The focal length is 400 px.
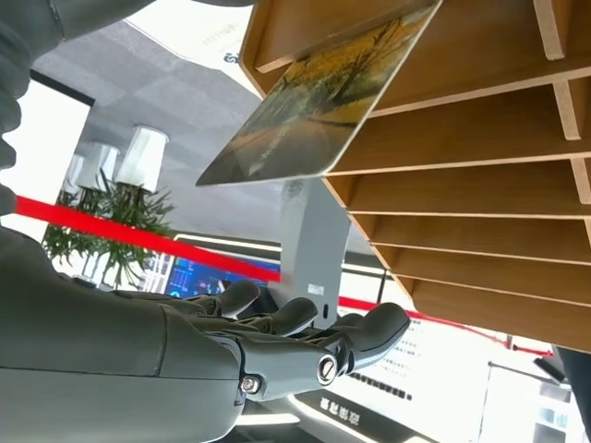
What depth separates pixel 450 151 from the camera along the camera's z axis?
0.466 ft

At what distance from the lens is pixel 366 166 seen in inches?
6.60

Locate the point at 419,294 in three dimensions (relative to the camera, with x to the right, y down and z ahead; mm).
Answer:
(74, 44, 238)

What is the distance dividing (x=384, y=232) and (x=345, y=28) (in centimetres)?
10.8

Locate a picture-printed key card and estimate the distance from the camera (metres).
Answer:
(312, 115), 0.102 metres

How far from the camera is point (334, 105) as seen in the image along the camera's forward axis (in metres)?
0.097

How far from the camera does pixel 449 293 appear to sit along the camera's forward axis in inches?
8.84

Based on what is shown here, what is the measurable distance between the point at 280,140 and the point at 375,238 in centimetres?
12.1

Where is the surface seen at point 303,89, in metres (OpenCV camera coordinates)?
(0.002, -0.040, 0.120)

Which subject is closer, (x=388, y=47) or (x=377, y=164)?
(x=388, y=47)

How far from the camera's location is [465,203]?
0.516 feet

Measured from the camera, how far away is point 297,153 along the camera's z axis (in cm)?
9.1

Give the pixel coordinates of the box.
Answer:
[538, 185]

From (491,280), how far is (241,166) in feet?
0.450

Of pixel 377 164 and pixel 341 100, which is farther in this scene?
pixel 377 164

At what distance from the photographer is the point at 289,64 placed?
0.156 m

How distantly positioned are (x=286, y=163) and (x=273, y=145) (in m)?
0.015

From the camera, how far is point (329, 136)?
3.44 inches

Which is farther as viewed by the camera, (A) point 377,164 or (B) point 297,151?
(A) point 377,164
